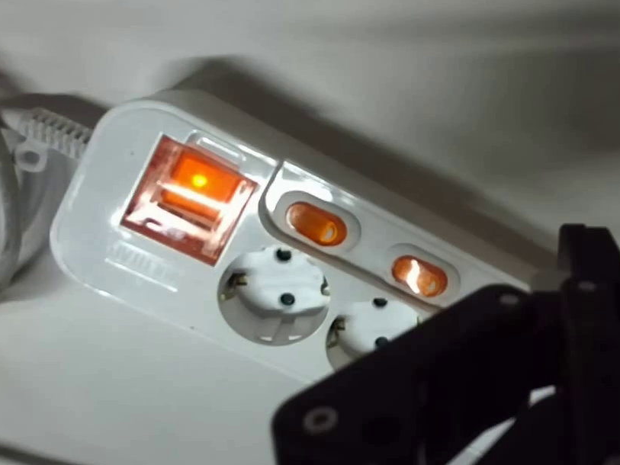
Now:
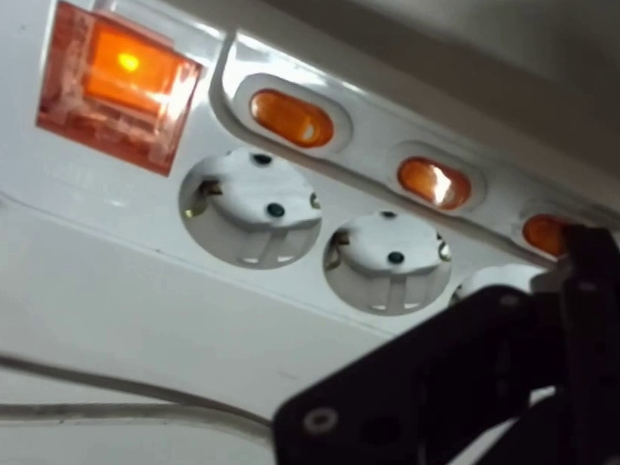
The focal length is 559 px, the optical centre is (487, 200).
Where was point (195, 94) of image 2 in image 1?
[248, 203]
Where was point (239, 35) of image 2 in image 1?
[285, 163]
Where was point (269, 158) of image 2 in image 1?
[289, 256]
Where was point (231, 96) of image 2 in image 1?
[272, 206]
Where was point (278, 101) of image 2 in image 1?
[308, 210]
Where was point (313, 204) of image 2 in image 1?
[323, 292]
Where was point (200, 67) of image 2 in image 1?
[255, 184]
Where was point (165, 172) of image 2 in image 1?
[213, 263]
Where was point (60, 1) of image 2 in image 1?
[163, 136]
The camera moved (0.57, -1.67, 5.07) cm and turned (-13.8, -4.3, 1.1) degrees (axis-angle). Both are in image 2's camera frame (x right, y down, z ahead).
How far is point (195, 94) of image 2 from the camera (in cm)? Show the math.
In image 1: (248, 203)
Lens distortion: small
Corrected for the turn = (248, 203) rotated by (13.8, 4.3, -1.1) degrees = (289, 72)
Disparity in x = 289 - 195 = 94 px
Pixels from centre = 289 - 487 = -198 px
Depth = (focal length * move right - pixels from centre * move ahead) / disparity = (559 * 0.57 - (-198) * 5.07) / 94 = (318.63 - (-1003.86)) / 94 = 1322.49 / 94 = 14.1 cm
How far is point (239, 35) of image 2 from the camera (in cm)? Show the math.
In image 1: (285, 163)
Lens distortion: small
Corrected for the turn = (285, 163) rotated by (13.8, 4.3, -1.1) degrees = (322, 29)
Disparity in x = 322 - 239 = 83 px
Pixels from centre = 322 - 487 = -165 px
Depth = (focal length * move right - pixels from centre * move ahead) / disparity = (559 * 0.57 - (-165) * 5.07) / 83 = (318.63 - (-836.55)) / 83 = 1155.18 / 83 = 13.9 cm
